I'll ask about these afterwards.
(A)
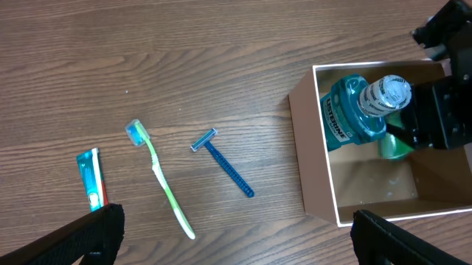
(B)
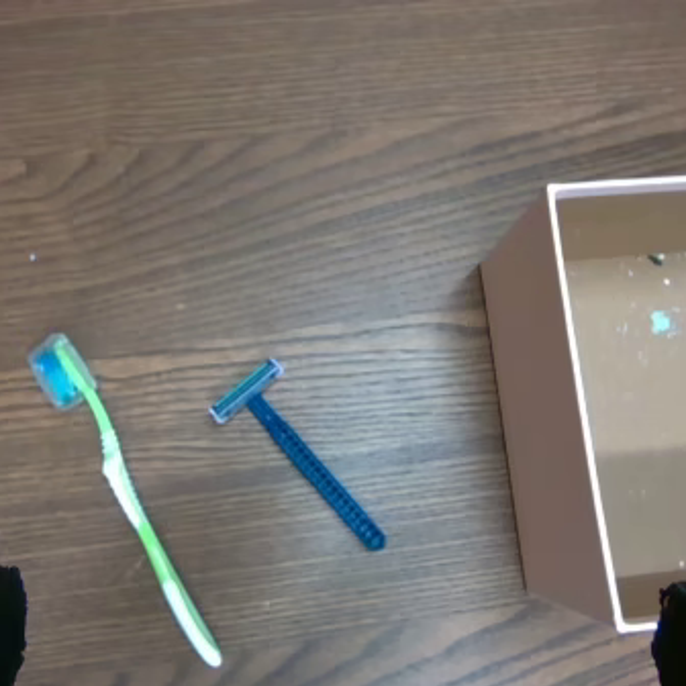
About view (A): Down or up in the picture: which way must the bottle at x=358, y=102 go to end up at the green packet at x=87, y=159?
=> down
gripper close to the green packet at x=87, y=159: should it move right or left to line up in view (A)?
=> left
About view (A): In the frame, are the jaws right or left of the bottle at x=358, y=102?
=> left
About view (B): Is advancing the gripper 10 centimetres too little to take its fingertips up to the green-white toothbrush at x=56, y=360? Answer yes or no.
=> yes
